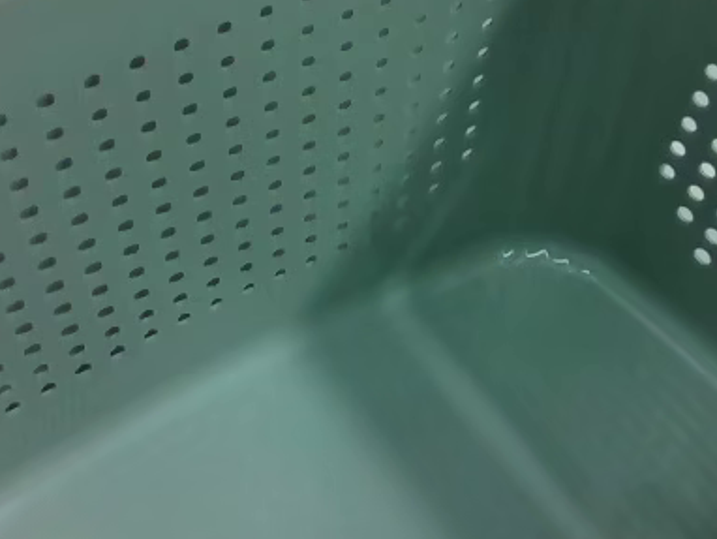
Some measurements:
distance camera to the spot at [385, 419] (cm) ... 35
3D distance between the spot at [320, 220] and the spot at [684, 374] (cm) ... 13
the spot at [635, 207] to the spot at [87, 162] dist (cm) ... 17
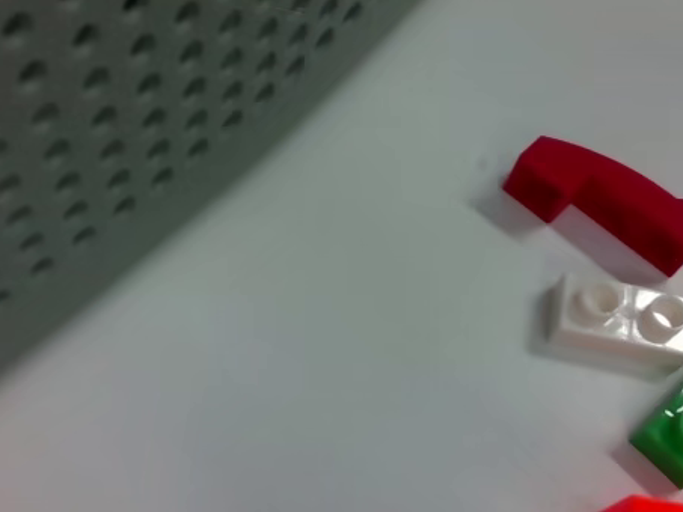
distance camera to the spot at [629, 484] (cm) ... 21
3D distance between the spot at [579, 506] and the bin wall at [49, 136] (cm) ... 14
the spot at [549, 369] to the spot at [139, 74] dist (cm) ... 12
